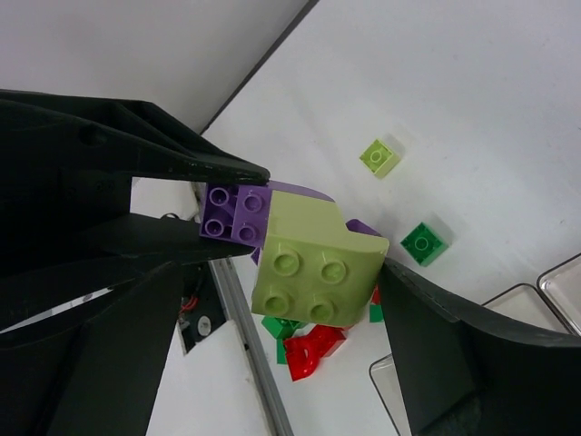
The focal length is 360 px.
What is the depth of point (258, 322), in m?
0.498
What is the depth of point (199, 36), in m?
0.610
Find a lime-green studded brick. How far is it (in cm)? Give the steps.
Position in the image: (378, 158)
Edges: (368, 148), (390, 169)
Apparent size = √((390 - 368)² + (169 - 148)²) = 30 px
Real size ≈ 3.6 cm
Depth = focal length × real size / apparent size = 360 × 3.6 / 30 = 43.2 cm
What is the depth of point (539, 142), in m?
0.326
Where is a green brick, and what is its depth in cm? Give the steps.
Position in the image: (424, 245)
Edges: (411, 232), (436, 257)
Apparent size = √((436 - 411)² + (257 - 232)²) = 35 px
Real size ≈ 3.4 cm
Depth = focal length × real size / apparent size = 360 × 3.4 / 35 = 35.0 cm
